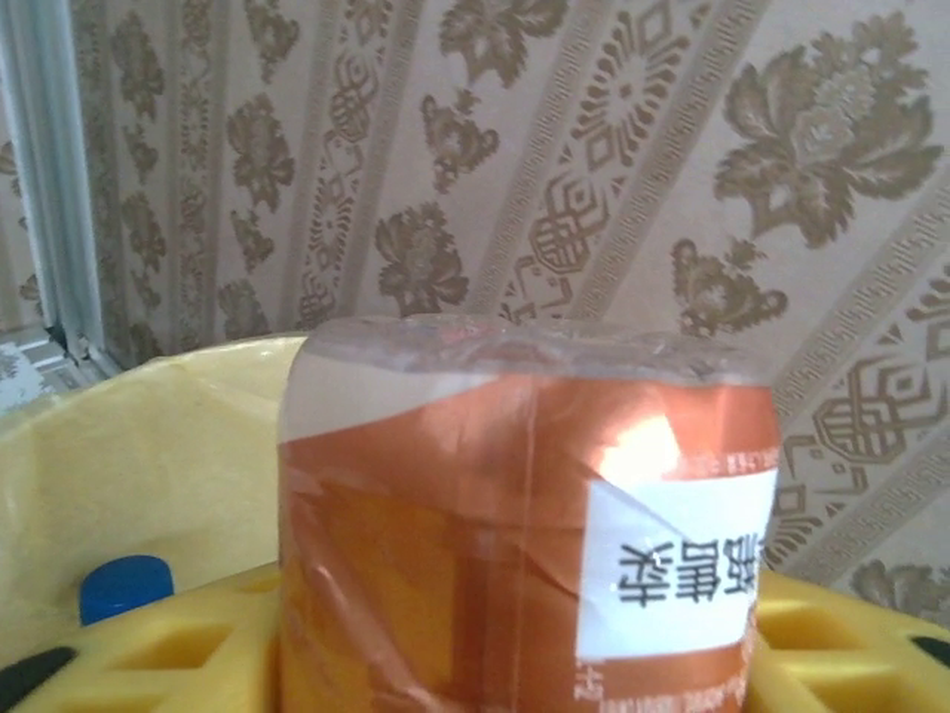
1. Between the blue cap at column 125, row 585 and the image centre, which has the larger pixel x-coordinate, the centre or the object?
The centre.
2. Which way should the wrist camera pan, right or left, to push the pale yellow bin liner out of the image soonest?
Right.
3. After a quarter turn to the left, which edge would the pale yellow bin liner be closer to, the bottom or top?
Bottom.
